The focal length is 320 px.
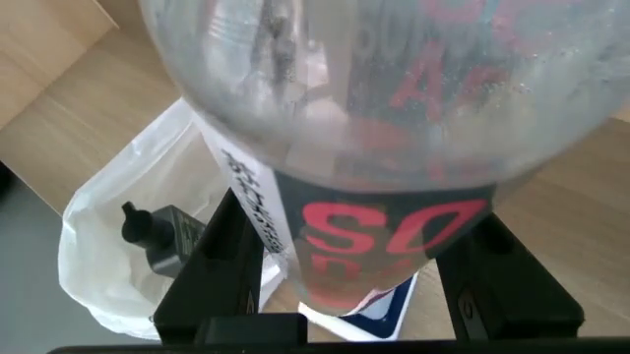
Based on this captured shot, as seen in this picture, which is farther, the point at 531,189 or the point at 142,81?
the point at 142,81

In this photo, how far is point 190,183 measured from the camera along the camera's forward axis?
0.429 meters

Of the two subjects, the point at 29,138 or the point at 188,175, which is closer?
the point at 188,175

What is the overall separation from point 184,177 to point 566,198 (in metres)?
0.456

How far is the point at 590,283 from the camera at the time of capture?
0.308 metres

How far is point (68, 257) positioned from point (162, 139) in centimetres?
15.8

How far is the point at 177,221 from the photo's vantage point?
0.321 meters

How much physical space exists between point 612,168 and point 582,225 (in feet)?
0.271

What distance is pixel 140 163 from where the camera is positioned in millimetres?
376

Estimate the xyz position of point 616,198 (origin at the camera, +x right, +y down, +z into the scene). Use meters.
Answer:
(0.325, 0.024, 0.339)

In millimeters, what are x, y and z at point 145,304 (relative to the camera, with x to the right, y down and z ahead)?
(-171, 131, 323)

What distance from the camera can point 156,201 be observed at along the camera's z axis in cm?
40.3

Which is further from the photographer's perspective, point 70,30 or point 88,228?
point 70,30

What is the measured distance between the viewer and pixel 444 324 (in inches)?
12.44

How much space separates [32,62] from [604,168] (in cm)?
89.3

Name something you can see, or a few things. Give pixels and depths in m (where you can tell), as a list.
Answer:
- bottle (374, 147)
- scanner (383, 315): 0.276 m
- bag (108, 257): 0.355 m

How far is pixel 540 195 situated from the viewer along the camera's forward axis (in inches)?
13.99

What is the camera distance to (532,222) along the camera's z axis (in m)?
0.344
